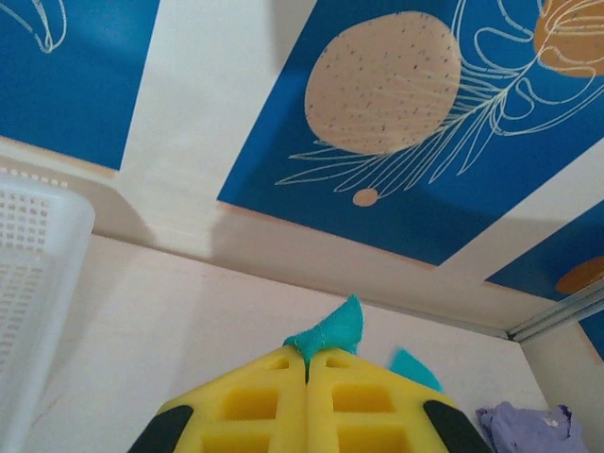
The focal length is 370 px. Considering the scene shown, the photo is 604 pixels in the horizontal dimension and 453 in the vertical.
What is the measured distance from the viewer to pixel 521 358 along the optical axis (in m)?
0.843

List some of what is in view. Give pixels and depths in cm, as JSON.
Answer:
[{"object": "white basket", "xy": [38, 284], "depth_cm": 43.6}]

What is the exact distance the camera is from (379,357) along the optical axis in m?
0.642

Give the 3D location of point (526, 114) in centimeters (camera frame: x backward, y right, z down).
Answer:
(-44.3, 27.0, -13.4)

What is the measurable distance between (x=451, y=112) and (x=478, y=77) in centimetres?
4.5

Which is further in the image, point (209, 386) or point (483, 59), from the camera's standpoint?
point (483, 59)

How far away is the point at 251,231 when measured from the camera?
0.559 m

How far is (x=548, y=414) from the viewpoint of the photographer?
0.729m

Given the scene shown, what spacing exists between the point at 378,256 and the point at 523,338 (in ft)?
1.742

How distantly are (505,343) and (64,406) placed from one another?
0.859 meters

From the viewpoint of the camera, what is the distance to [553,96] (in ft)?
1.407

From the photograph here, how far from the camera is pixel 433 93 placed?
0.414m

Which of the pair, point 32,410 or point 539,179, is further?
point 539,179

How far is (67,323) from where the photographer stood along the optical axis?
1.429ft

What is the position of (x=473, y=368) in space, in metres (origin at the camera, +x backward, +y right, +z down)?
(-0.741, 0.343, 0.287)

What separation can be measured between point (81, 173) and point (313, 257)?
0.354 metres

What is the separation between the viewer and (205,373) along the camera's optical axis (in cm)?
47.9

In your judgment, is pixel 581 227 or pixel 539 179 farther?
pixel 581 227
